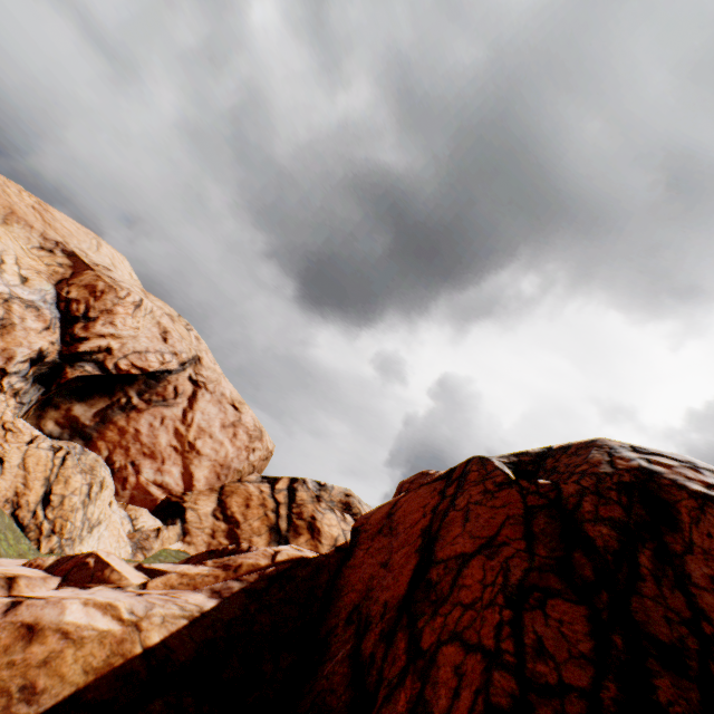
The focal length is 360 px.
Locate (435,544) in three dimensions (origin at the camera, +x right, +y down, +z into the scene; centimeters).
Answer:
(231, 552, 1049)

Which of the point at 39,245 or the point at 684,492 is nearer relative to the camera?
the point at 684,492

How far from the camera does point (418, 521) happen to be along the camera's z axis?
12.2 m

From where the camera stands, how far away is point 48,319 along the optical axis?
29.7 metres

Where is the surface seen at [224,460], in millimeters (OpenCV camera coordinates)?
(-14523, 11337, 39219)

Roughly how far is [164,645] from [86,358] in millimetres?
29497

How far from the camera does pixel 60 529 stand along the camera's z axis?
20.2 metres

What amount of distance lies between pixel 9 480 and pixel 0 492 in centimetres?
72

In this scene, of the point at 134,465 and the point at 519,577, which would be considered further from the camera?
the point at 134,465

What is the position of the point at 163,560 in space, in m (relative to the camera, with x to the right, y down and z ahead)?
(-14.26, 15.00, 26.30)

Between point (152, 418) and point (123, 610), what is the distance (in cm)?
2984

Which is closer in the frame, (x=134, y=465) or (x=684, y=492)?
(x=684, y=492)

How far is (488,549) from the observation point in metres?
9.05

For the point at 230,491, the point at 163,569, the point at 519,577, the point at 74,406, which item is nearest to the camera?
the point at 519,577

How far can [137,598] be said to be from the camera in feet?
32.7

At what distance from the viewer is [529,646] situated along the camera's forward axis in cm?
660

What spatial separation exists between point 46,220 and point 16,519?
32630 mm

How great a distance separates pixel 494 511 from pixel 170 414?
3503cm

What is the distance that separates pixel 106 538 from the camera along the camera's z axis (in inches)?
933

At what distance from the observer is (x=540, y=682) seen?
241 inches

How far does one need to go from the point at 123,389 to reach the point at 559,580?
38122 mm

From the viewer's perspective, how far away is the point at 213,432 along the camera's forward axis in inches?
1538

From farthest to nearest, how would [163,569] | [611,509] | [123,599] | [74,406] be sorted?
[74,406] → [163,569] → [123,599] → [611,509]
